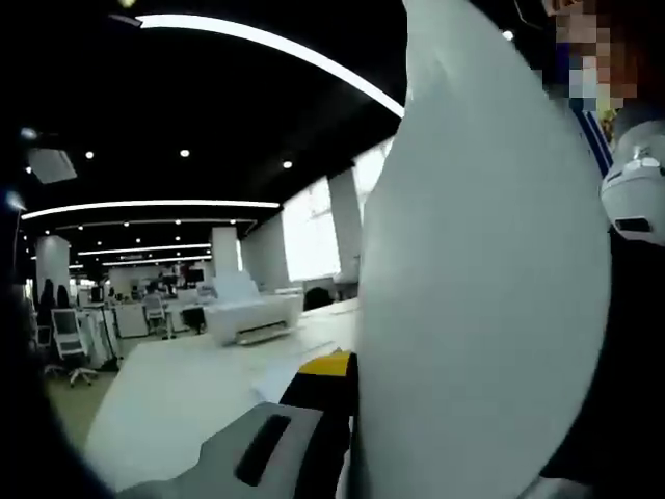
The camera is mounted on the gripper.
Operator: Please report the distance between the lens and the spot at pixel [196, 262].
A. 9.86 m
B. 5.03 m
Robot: B.
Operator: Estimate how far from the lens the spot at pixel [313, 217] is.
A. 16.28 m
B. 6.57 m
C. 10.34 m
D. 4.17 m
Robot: D.
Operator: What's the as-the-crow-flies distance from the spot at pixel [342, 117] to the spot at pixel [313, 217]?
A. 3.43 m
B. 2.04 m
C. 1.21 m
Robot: B.
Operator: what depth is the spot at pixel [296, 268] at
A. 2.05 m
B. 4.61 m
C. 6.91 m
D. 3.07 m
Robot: B.
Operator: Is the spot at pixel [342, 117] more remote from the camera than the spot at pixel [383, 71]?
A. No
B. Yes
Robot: B.
